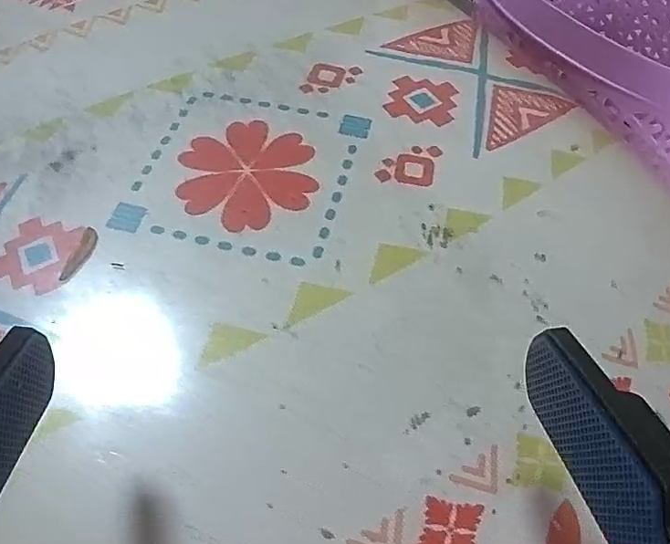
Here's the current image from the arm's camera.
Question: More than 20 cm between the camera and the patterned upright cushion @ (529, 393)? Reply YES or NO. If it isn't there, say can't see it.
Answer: can't see it

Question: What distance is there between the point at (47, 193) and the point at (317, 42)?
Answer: 14.4 cm

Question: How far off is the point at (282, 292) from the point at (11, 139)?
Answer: 13.6 cm

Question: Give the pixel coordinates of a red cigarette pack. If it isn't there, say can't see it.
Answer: can't see it

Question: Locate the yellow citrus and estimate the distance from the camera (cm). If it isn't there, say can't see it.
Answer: can't see it

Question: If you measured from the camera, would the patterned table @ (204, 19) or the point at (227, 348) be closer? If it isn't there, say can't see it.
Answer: the point at (227, 348)

